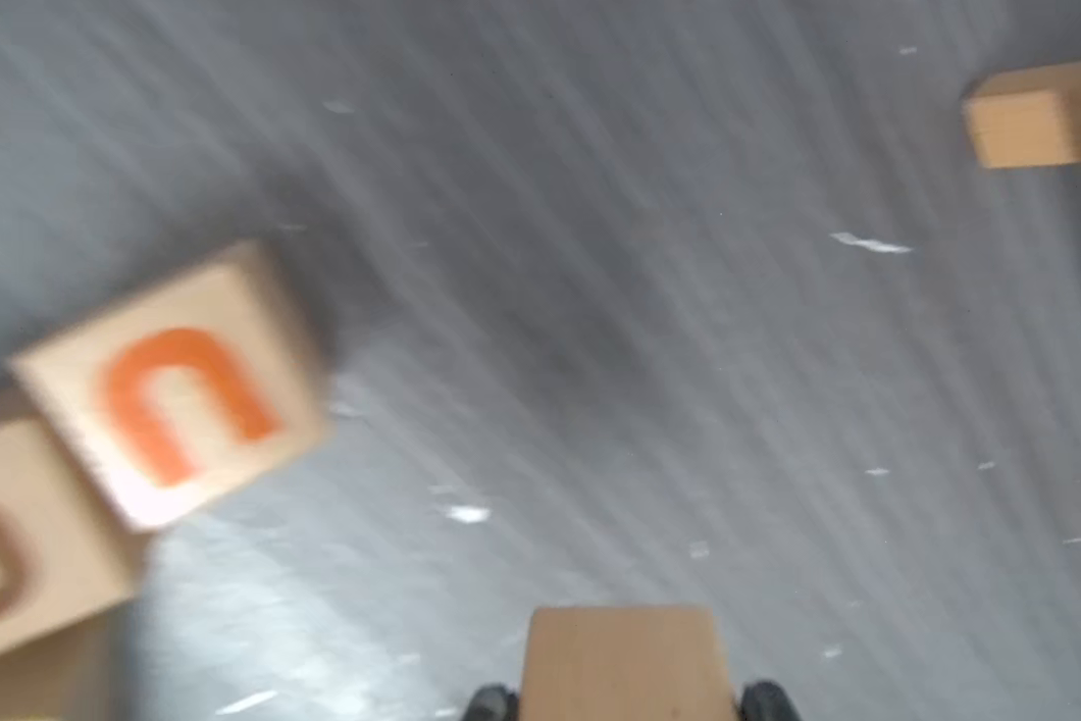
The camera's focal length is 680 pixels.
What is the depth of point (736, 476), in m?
0.174
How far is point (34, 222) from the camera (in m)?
0.110
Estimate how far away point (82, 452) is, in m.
0.099
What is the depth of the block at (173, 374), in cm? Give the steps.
Physical size ~ 3.0 cm
Edges: (133, 295), (232, 490)
Apparent size = sqrt((232 - 133)**2 + (490 - 295)**2) = 219 px
Depth = focal length * physical size / apparent size = 680 * 3.0 / 219 = 9.3 cm
